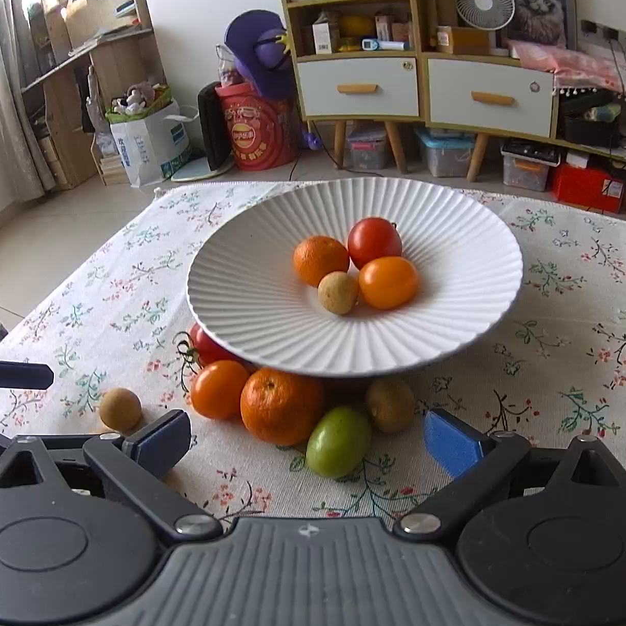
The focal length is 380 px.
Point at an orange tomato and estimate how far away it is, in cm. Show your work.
Location: (388, 282)
Edges: (361, 291), (417, 272)
Size in pixels = √((417 − 361)² + (291 − 272)²) = 59 px
Actual size ≈ 3.6 cm
Distance from the camera = focal length × actual size ÷ size in pixels = 380 × 3.6 ÷ 59 = 23.2 cm
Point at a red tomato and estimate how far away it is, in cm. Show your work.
Location: (374, 238)
Edges: (347, 248), (397, 232)
Size in pixels = √((397 − 347)² + (248 − 232)²) = 52 px
Actual size ≈ 3.5 cm
Distance from the camera = focal length × actual size ÷ size in pixels = 380 × 3.5 ÷ 52 = 25.6 cm
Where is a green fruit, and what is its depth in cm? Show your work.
Location: (340, 440)
Edges: (318, 474), (358, 413)
Size in pixels = √((358 − 318)² + (474 − 413)²) = 73 px
Actual size ≈ 3.3 cm
Distance from the camera = focal length × actual size ÷ size in pixels = 380 × 3.3 ÷ 73 = 17.2 cm
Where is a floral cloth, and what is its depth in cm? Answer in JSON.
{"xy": [605, 344], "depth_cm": 19.1}
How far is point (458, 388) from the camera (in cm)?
19.3
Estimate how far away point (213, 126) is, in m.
1.218
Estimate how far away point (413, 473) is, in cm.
16.5
